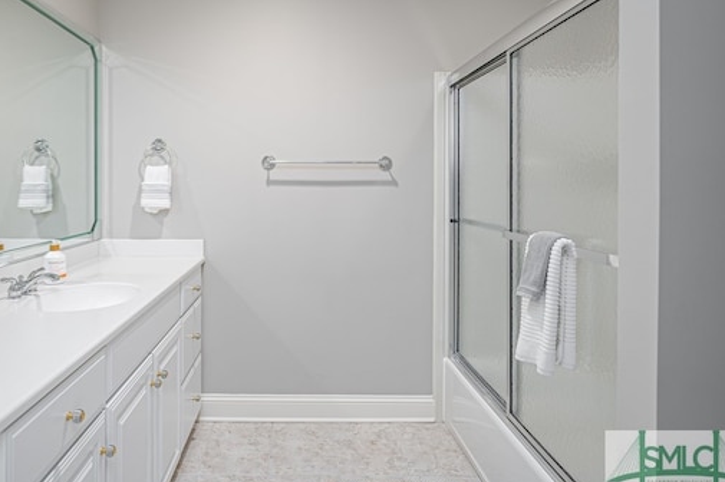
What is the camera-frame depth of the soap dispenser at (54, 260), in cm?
192.0
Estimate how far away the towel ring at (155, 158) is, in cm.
260.7
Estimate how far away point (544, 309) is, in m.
1.416
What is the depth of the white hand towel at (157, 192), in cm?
252.3
